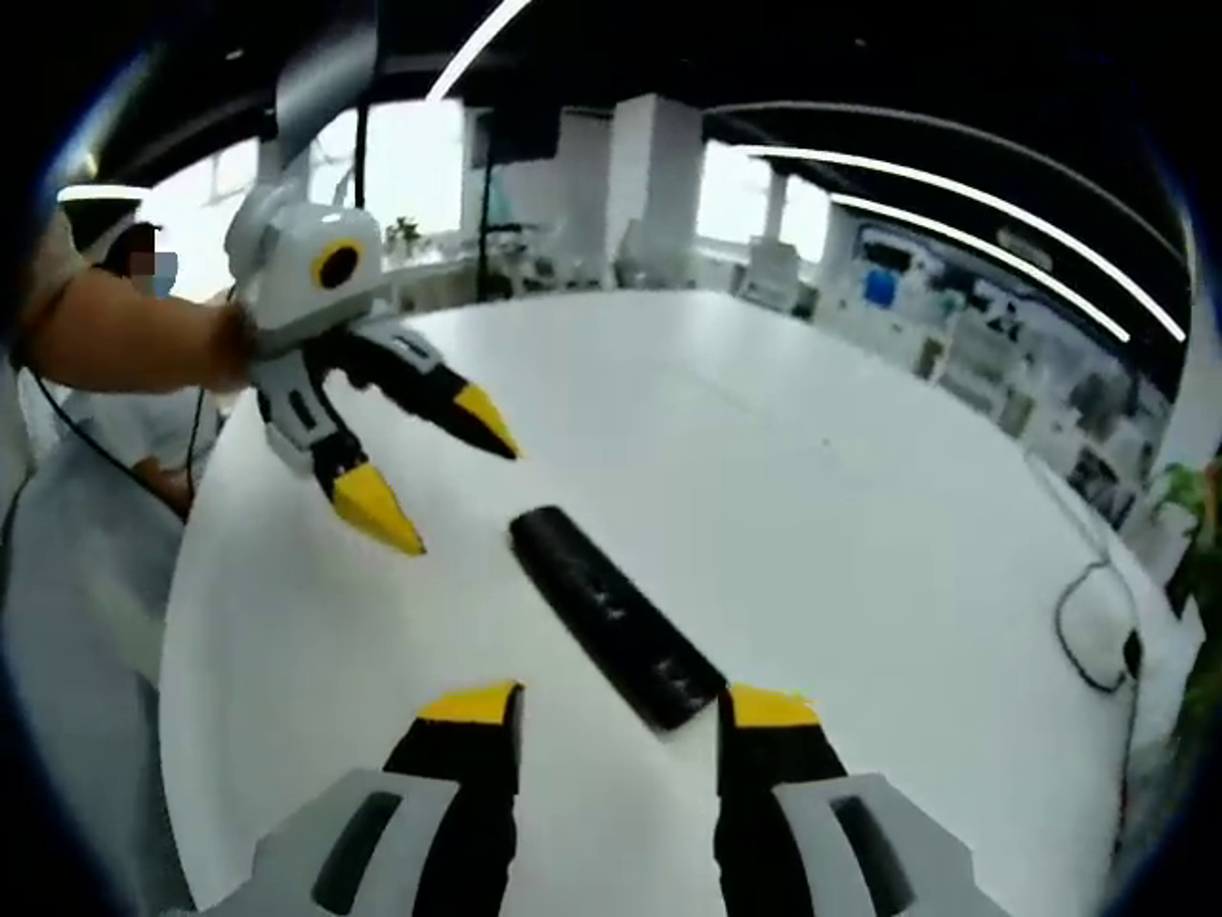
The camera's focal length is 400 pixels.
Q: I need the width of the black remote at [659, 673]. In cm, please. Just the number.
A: 3.8
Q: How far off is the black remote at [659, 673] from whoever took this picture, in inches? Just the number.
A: 6.5
